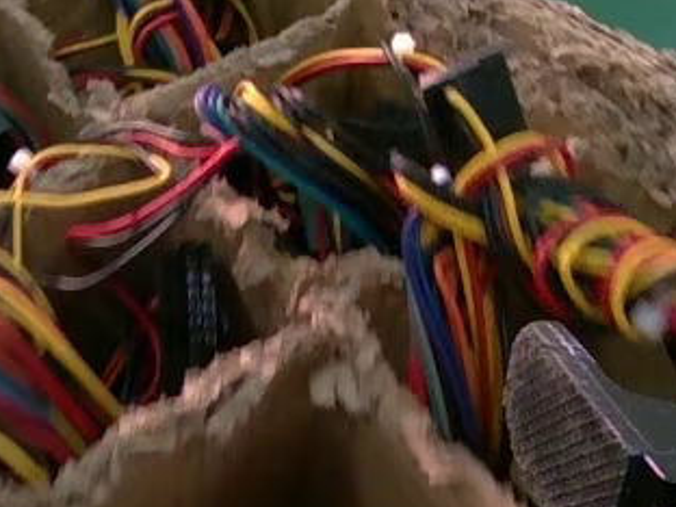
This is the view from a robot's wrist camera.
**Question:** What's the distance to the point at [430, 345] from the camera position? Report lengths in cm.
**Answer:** Depth: 21.4 centimetres.

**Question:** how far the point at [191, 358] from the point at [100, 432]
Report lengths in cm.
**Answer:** The distance is about 4.1 centimetres.

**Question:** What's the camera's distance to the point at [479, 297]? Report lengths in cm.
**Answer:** I'd say 21.7 centimetres.

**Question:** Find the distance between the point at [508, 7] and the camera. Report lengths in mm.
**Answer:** 282 millimetres.

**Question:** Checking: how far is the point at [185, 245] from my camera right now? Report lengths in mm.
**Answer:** 236 millimetres from the camera.

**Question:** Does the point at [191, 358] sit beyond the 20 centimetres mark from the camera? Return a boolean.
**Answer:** true

